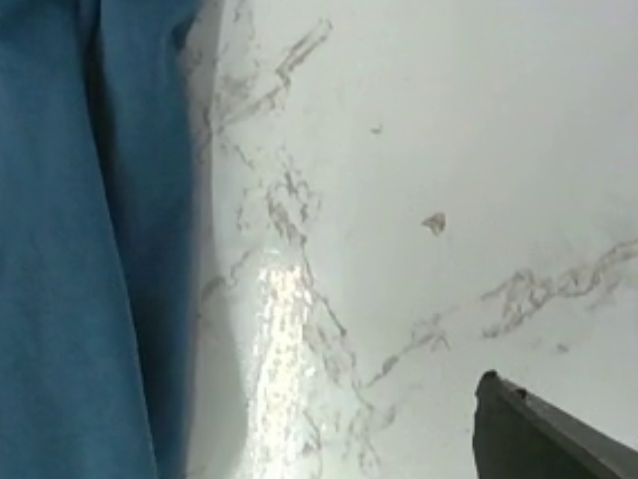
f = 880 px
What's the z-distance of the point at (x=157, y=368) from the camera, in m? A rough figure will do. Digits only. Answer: 0.23
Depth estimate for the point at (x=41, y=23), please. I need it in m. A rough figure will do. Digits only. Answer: 0.22
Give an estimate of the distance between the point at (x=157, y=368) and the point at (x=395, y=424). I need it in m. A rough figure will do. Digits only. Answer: 0.06
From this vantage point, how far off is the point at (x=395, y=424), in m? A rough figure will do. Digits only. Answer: 0.22
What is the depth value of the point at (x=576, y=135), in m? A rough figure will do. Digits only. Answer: 0.21
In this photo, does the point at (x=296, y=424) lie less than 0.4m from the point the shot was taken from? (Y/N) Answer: Y
